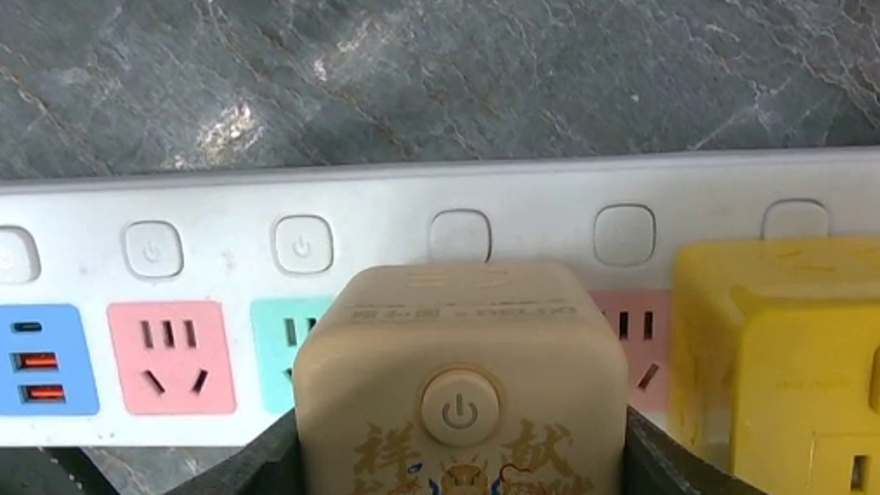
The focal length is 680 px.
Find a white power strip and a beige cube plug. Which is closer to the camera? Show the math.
White power strip: at (99, 310), depth: about 18.8 cm
Beige cube plug: at (462, 388), depth: about 11.0 cm
Compare the depths: 11.0 < 18.8
Closer to the camera: beige cube plug
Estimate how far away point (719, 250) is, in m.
0.16
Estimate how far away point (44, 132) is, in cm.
20.7
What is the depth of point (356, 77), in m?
0.20
